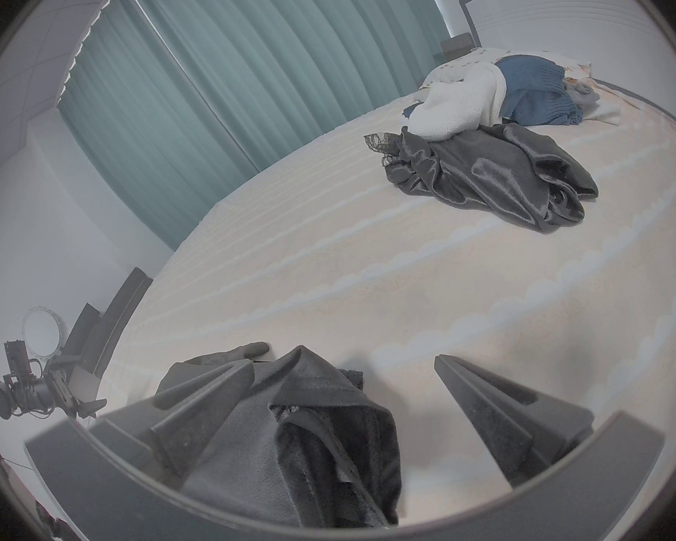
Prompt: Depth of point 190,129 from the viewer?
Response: 111.6 cm.

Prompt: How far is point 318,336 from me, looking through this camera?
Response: 16.5 cm.

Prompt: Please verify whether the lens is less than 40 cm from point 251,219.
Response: No.

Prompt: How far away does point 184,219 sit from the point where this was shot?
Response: 172.2 cm.

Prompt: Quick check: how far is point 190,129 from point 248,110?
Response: 52.7 cm.

